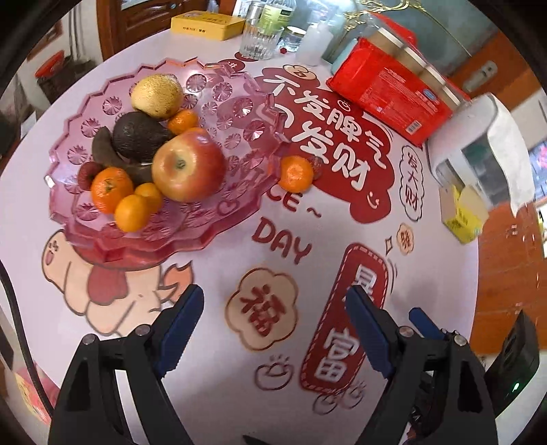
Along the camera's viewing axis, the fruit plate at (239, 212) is 17cm out.
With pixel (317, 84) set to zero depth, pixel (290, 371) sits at -16cm.
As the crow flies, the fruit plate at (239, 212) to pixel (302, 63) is 47cm.
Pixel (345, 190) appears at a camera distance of 30cm.
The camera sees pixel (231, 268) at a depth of 22cm.
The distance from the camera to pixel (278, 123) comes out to 21cm.
